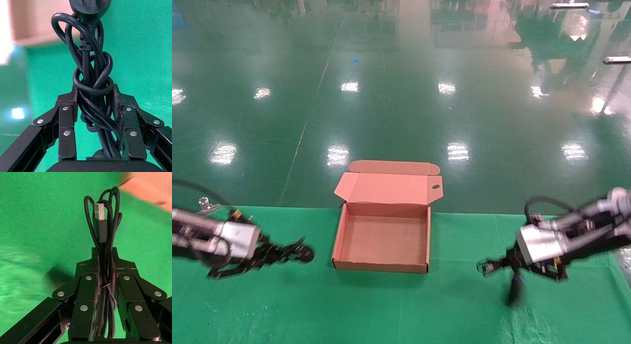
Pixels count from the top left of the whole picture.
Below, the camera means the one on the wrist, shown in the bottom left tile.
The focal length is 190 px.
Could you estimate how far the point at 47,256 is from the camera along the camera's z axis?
13.21 inches

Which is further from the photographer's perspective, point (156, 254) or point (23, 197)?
point (156, 254)

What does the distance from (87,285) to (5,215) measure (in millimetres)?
259

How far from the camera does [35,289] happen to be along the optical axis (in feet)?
1.10

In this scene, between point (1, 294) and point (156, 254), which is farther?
point (156, 254)

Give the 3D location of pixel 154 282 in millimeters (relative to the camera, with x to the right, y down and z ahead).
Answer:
(147, 52, 398)

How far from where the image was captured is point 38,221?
32.6 centimetres

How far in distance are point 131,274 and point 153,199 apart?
284 millimetres

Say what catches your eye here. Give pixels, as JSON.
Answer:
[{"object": "thin looped cable", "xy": [103, 225]}]

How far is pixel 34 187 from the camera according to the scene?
32.0cm

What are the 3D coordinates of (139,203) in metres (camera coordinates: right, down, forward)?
(0.108, -0.110, 0.373)

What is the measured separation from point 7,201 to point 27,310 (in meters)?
0.19

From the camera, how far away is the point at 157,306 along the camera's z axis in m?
0.10

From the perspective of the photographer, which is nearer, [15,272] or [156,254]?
[15,272]

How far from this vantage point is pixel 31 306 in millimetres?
335

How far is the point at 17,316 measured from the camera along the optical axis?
1.081 ft

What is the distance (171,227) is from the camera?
399mm

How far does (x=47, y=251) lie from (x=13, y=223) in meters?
0.07
